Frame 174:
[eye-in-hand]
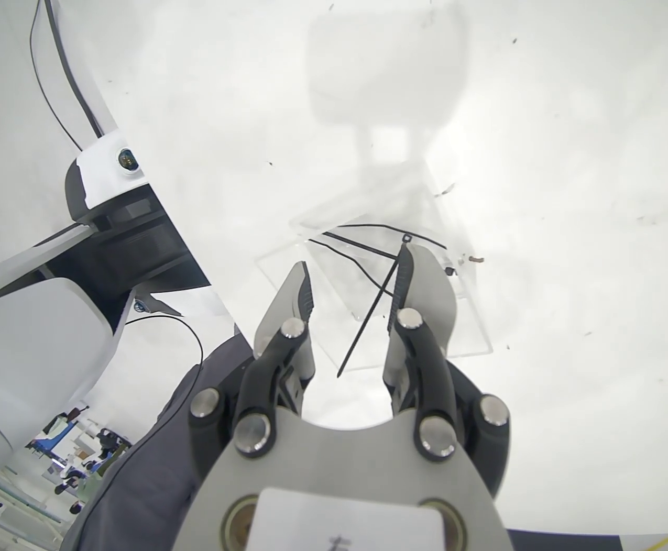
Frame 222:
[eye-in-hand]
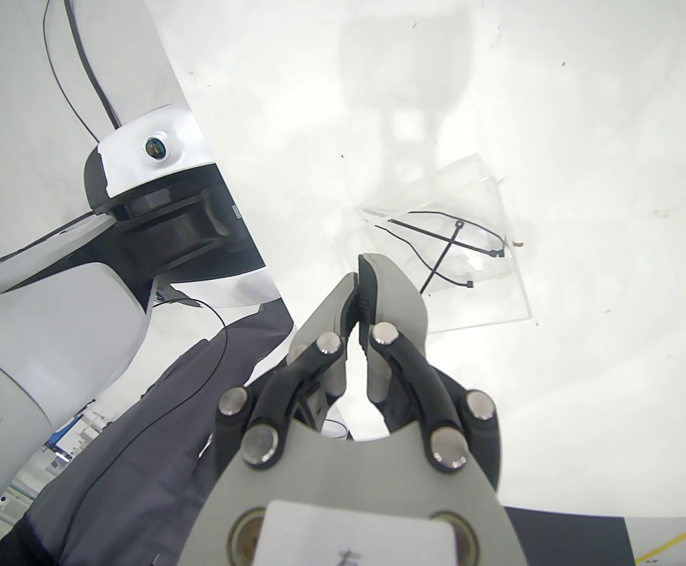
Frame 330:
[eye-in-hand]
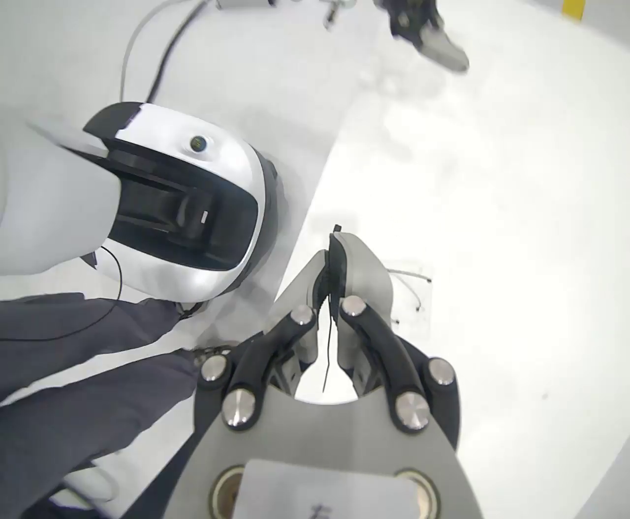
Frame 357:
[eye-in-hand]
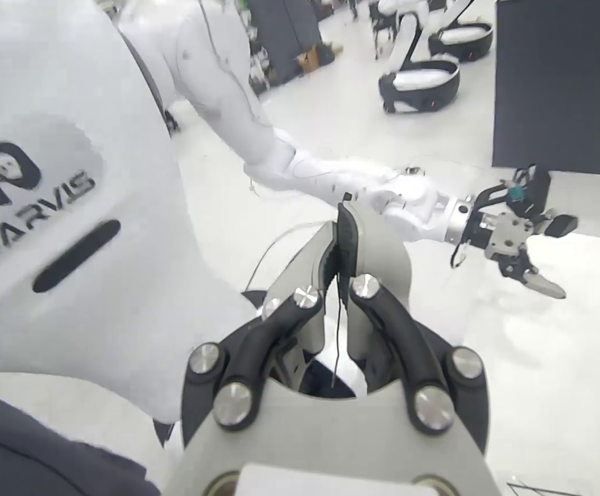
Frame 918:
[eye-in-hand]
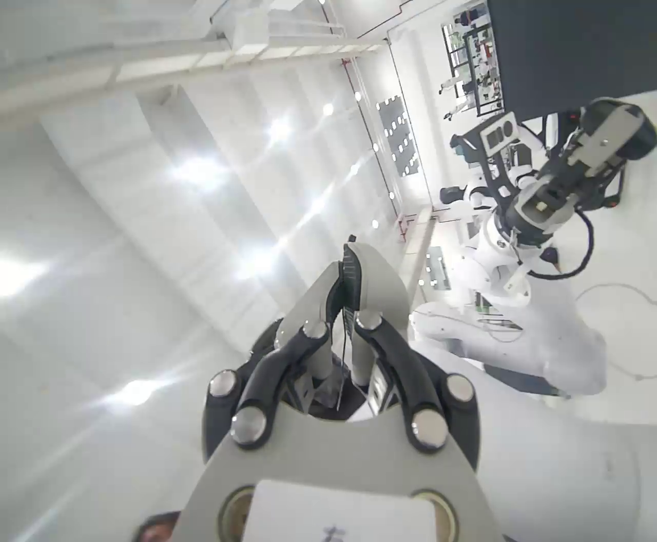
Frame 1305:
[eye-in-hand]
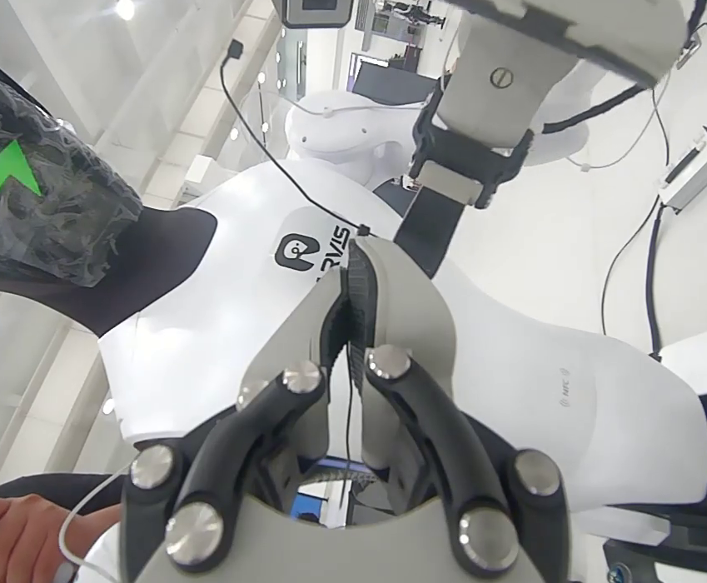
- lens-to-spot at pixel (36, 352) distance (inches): 165.5
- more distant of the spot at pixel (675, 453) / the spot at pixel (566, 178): spot at pixel (566, 178)
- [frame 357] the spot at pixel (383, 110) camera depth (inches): 100.1
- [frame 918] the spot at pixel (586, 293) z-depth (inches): 106.2
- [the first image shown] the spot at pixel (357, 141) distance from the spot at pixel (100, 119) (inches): 52.9
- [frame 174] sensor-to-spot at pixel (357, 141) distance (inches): 4.9
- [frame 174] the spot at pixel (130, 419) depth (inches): 123.2
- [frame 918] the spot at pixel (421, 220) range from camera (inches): 266.6
